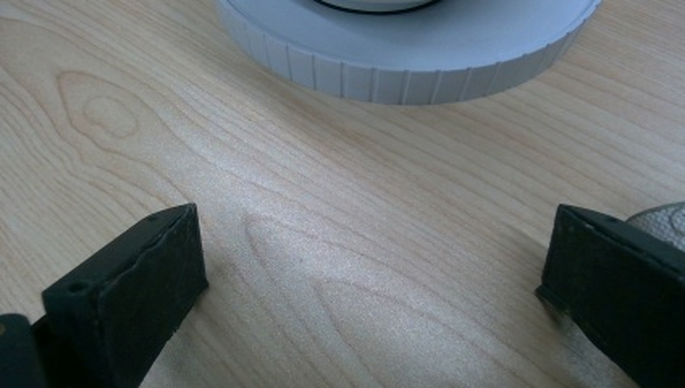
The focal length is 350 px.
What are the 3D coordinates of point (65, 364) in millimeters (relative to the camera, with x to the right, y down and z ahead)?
(-42, 26, 53)

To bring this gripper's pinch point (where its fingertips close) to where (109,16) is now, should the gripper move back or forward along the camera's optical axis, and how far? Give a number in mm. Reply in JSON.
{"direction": "forward", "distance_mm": 31}

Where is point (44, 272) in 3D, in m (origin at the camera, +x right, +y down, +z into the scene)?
(-0.082, 0.021, 0.096)

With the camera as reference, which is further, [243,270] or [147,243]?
[243,270]

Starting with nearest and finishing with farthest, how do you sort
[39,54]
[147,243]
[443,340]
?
[147,243], [443,340], [39,54]

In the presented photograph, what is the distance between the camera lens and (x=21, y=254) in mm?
98

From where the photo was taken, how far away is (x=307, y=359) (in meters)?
0.086

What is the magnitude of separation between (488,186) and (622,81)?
2.82 inches

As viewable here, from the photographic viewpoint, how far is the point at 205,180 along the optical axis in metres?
0.109

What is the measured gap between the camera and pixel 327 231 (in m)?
0.101

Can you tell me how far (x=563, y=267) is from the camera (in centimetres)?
7.9

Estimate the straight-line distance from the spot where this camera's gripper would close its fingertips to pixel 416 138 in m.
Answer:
0.031

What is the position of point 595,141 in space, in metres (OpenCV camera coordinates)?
(0.084, -0.018, 0.115)

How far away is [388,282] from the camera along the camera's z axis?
9.4cm

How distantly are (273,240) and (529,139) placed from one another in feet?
0.289

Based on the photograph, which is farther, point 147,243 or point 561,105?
point 561,105

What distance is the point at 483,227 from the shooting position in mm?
101

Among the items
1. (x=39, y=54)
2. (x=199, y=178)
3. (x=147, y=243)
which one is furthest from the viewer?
(x=39, y=54)

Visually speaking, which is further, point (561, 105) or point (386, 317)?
point (561, 105)

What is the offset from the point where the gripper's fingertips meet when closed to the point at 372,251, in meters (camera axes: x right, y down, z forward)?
(0.000, 0.008, -0.014)

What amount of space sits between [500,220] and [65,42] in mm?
173

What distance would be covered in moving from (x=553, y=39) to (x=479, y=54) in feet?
0.088

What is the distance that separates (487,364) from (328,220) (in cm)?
5.5

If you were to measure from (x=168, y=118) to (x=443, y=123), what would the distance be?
0.307 feet

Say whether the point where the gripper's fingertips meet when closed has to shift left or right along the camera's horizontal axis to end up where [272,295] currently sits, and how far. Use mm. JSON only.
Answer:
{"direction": "left", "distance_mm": 27}

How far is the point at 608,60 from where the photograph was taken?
0.131 meters

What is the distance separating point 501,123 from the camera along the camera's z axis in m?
0.118
